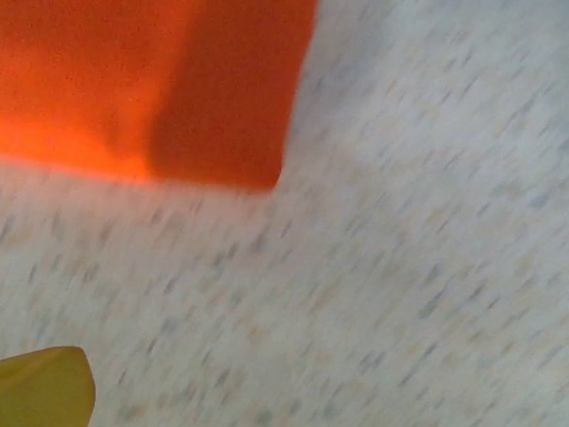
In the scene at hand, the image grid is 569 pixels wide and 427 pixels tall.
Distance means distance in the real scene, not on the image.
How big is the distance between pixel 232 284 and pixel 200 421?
1.41 inches

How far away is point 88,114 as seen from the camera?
5.95 inches

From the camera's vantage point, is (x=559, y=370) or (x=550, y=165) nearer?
(x=559, y=370)

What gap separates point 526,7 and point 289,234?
0.447 ft

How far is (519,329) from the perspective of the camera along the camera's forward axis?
0.482 feet

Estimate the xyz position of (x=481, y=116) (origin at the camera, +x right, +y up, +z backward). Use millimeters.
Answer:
(70, 34, -171)

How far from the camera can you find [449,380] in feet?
0.46

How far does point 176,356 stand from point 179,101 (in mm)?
74

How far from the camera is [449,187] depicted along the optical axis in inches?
6.34

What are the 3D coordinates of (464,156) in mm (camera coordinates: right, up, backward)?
(61, 19, -165)

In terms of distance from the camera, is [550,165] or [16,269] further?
[550,165]

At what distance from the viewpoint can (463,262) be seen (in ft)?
0.50

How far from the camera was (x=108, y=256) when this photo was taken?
146 millimetres

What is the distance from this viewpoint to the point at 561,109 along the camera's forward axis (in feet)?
0.57

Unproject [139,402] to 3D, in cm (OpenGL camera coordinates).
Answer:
(-3.7, -4.8, -13.4)

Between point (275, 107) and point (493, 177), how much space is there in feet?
0.25

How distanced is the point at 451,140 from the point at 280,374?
0.308ft

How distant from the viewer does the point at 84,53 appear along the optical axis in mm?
158

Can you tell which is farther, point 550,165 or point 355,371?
point 550,165

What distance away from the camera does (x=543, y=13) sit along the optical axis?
0.625 feet

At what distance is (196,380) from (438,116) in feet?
0.37
